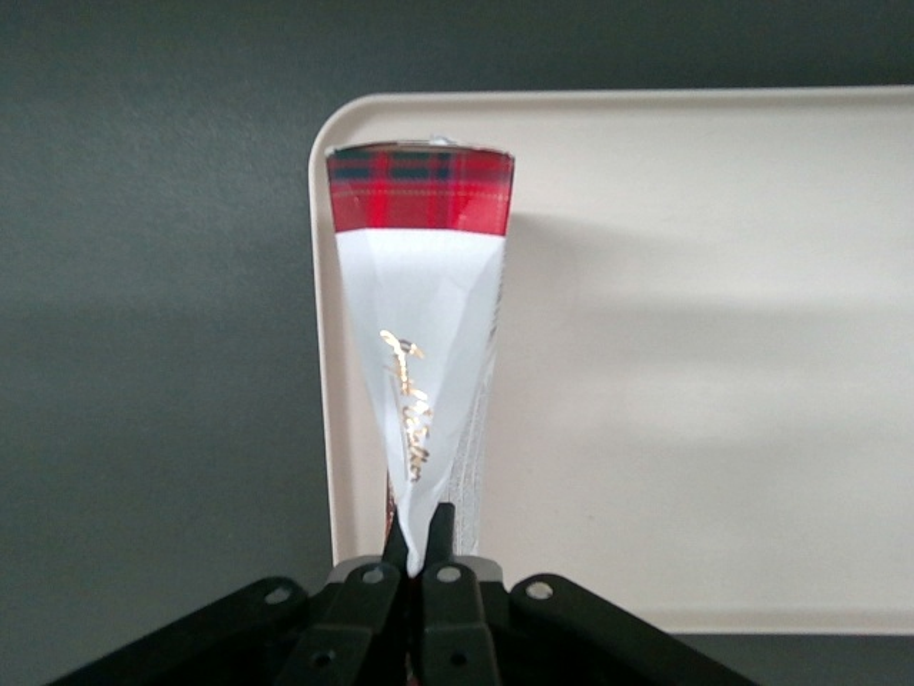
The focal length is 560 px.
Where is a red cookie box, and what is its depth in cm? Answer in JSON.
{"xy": [423, 345], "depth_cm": 13.2}
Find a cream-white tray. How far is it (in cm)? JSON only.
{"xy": [684, 356], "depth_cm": 26.8}
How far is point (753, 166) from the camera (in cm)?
25.1
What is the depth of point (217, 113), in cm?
25.4
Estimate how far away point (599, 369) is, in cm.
27.0
